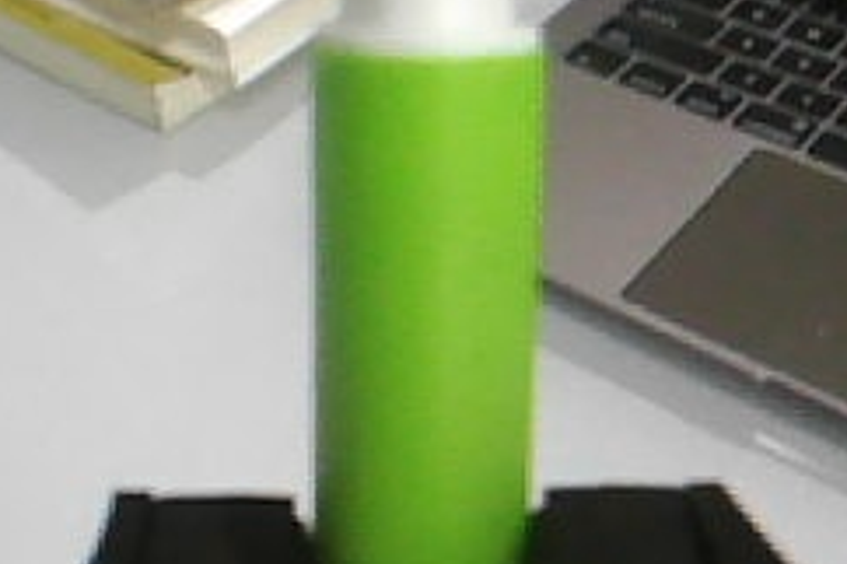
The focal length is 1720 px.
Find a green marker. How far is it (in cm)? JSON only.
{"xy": [428, 64], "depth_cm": 9.6}
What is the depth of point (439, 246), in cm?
9.9
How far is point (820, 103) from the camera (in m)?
0.518
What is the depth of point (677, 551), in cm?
10.6
